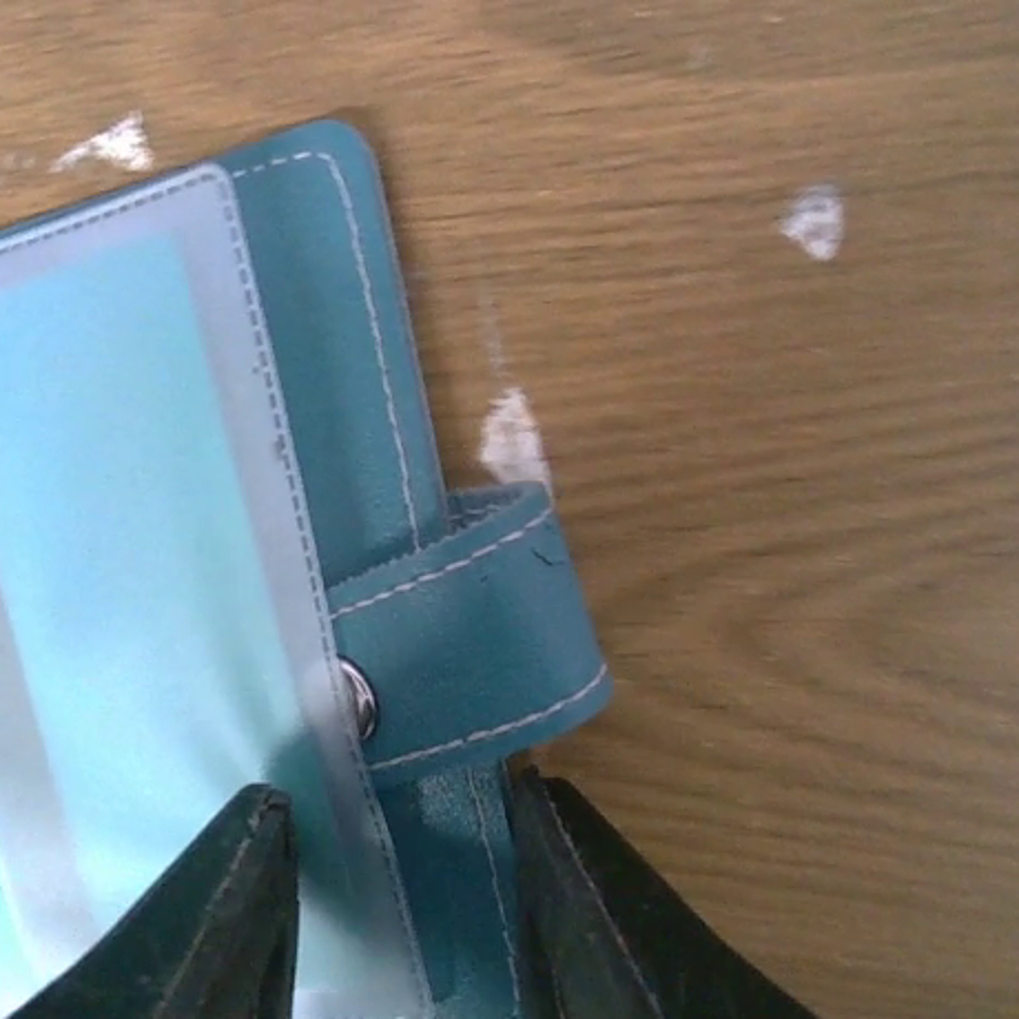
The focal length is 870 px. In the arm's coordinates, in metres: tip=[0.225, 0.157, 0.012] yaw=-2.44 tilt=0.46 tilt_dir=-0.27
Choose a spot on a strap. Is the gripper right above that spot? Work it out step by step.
Strap: pixel (472, 641)
Going straight down, the gripper lands at: (408, 833)
Gap right in the image ≈ 0.009 m
Gap up in the image ≈ 0.025 m
Image right, in the arm's axes = (cos(yaw), sin(yaw)) = (cos(-2.44), sin(-2.44)) = (-0.764, -0.645)
Image up, in the arm's axes = (-sin(yaw), cos(yaw)) = (0.645, -0.764)
Move = gap right × image right + gap up × image up = 0.009 × (-0.764, -0.645) + 0.025 × (0.645, -0.764) = (0.009, -0.025) m
Goal = tip + move = (0.225, 0.157) + (0.009, -0.025) = (0.234, 0.132) m
Distance to move = √(0.009² + (-0.025)²) = 0.027 m
Lined up (within 0.02 m)? 0.027 ≥ 0.02, so no
